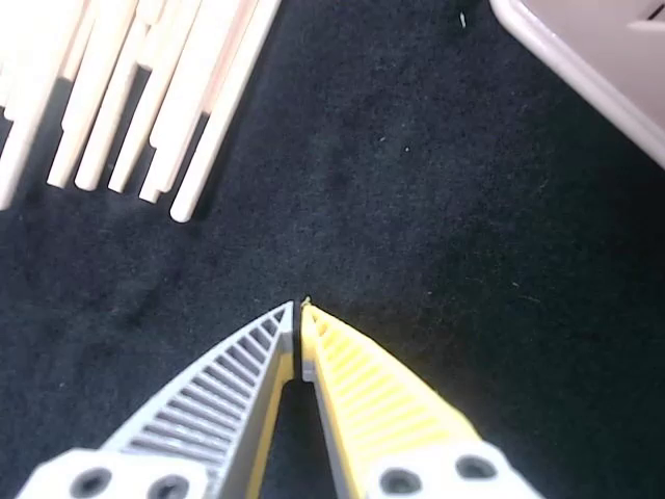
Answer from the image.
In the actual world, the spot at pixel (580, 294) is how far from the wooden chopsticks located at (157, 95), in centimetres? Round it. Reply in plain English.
Straight-line distance, the spot at pixel (580, 294) to the wooden chopsticks located at (157, 95): 15 centimeters.
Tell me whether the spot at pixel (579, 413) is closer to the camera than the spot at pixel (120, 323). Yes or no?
Yes.
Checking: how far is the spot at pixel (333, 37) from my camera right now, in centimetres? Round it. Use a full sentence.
The spot at pixel (333, 37) is at a depth of 15 centimeters.
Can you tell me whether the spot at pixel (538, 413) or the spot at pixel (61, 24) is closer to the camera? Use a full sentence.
Out of the spot at pixel (538, 413) and the spot at pixel (61, 24), closest to the camera is the spot at pixel (538, 413).
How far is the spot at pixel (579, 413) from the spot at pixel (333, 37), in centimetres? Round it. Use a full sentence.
A straight line from the spot at pixel (579, 413) to the spot at pixel (333, 37) would be 14 centimeters long.
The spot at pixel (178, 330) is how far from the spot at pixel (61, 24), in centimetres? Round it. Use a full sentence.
The distance from the spot at pixel (61, 24) to the spot at pixel (178, 330) is 11 centimeters.
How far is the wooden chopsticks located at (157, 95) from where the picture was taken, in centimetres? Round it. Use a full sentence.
The depth of the wooden chopsticks located at (157, 95) is 16 centimeters.
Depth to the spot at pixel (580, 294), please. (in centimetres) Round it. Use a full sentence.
In this image, the depth of the spot at pixel (580, 294) is roughly 14 centimeters.
